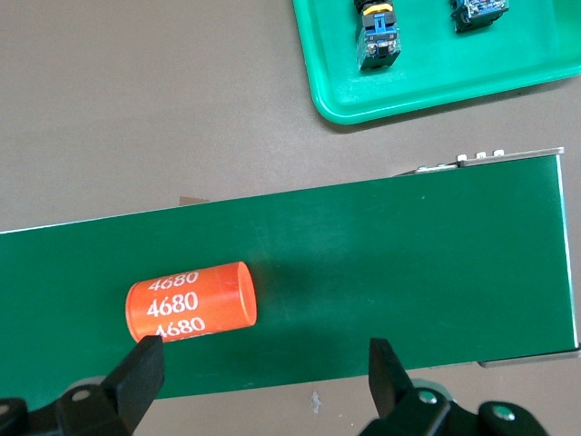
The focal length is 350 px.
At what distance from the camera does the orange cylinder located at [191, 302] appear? roughly 23.5 cm
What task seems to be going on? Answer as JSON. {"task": "probably picking up the orange cylinder from the green surface"}
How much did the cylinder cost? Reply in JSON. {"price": null, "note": "can't tell from the photo"}
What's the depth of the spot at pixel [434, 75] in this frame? roughly 32.4 cm
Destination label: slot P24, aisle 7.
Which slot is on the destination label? Slot P24
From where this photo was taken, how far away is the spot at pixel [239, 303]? roughly 23.3 cm
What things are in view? A printed orange cylinder on a long green surface, a green tray holding two small dark and blue items, and two black gripper fingers.
